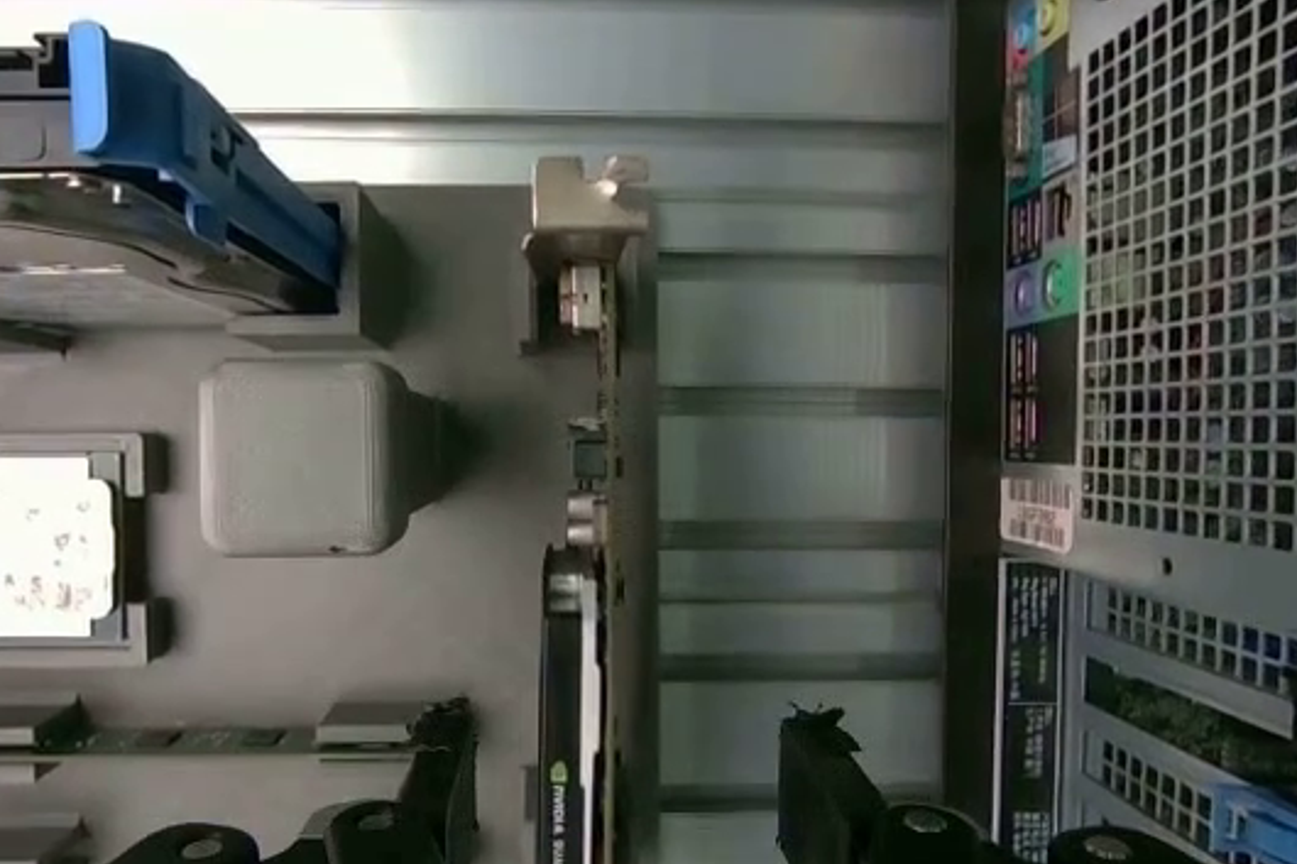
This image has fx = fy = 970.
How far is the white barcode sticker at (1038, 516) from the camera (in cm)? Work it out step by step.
Actual span ~ 1.8 cm
Opposite edges: (1038, 478), (1038, 547)
Span in pixels = 547 - 478 = 69 px
Distance = focal length * actual span / span in pixels = 970 * 1.8 / 69 = 25.3 cm
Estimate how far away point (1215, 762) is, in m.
0.21
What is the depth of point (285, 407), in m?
0.14
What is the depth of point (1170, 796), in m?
0.23
